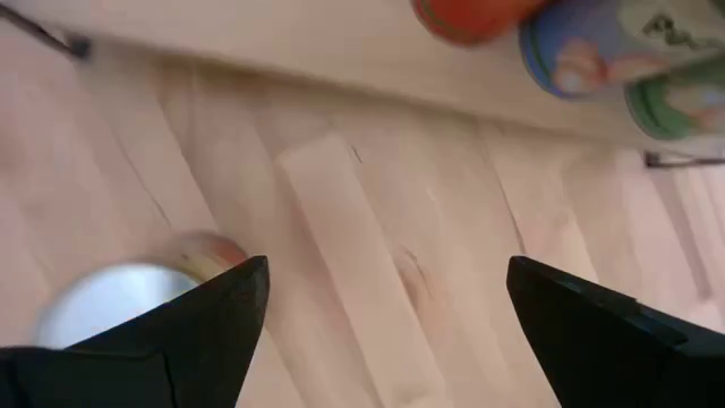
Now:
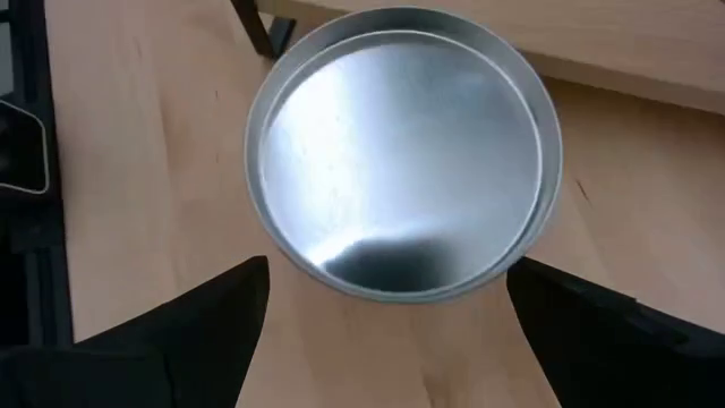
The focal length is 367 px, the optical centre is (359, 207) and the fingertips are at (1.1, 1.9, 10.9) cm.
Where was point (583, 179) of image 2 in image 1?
[358, 147]
